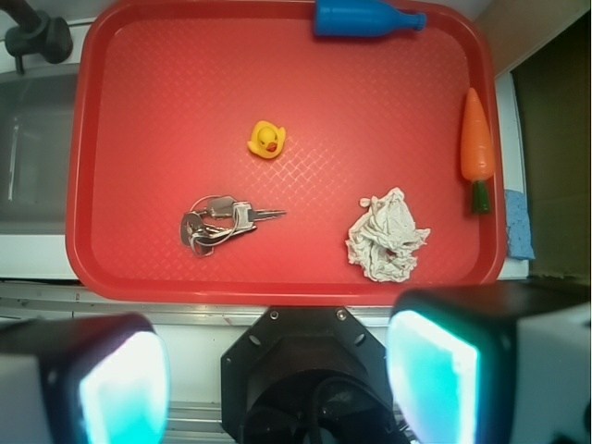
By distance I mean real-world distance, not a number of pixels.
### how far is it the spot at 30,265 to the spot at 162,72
About 9 inches.

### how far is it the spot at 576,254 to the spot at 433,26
About 11 inches.

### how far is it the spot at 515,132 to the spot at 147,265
About 16 inches.

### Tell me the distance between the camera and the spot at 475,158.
It's 11 inches away.

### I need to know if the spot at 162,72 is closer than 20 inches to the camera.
yes

